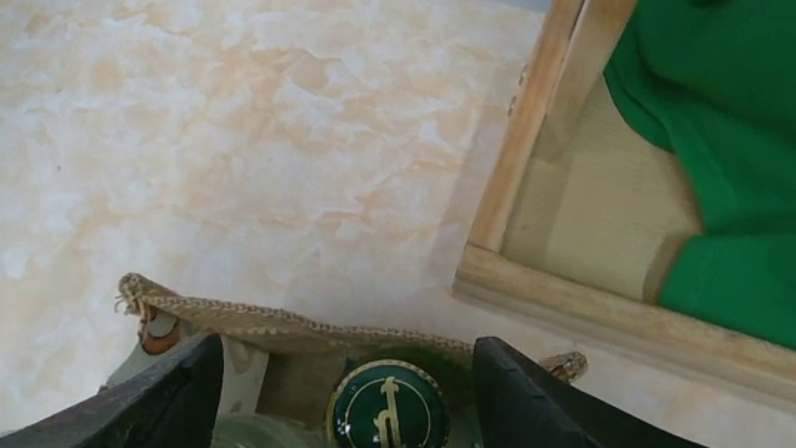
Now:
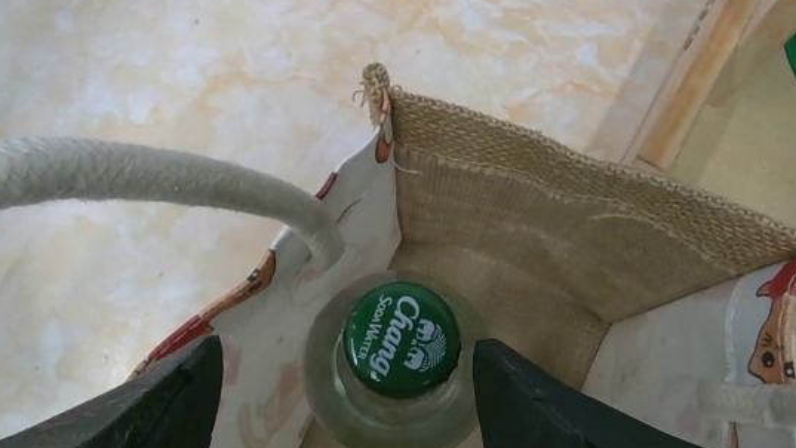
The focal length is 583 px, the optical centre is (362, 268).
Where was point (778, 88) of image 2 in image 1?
[610, 133]
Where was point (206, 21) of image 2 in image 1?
[68, 166]
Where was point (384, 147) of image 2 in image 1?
[156, 342]
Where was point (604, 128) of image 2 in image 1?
[454, 201]
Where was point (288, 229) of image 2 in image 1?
hidden
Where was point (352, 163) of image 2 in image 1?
[122, 369]
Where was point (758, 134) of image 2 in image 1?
[597, 181]
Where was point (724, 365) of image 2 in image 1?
out of view
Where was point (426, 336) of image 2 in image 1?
moved
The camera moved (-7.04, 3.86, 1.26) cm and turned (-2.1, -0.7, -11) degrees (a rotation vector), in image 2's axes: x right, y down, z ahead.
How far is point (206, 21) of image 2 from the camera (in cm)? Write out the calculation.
Match in image 1: (68, 166)
Lens distortion: small
Corrected for the turn = (68, 166) rotated by (2.1, 0.7, 11) degrees = (101, 91)
Disparity in x = 101 - 206 = -105 px
Pixels from centre = 101 - 362 = -261 px
Depth = (focal length × move right - pixels from centre × move ahead) / disparity = (583 × (-7.04) - (-261) × 1.26) / (-105) = (-4104.32 - (-328.86)) / (-105) = -3775.46 / (-105) = 36.0 cm
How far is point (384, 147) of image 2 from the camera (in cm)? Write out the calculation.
Match in image 1: (156, 342)
Lens distortion: small
Corrected for the turn = (156, 342) rotated by (2.1, 0.7, 11) degrees = (156, 281)
Disparity in x = 156 - 384 = -228 px
Pixels from centre = 156 - 362 = -206 px
Depth = (focal length × move right - pixels from centre × move ahead) / disparity = (583 × (-7.04) - (-206) × 1.26) / (-228) = (-4104.32 - (-259.56)) / (-228) = -3844.76 / (-228) = 16.9 cm
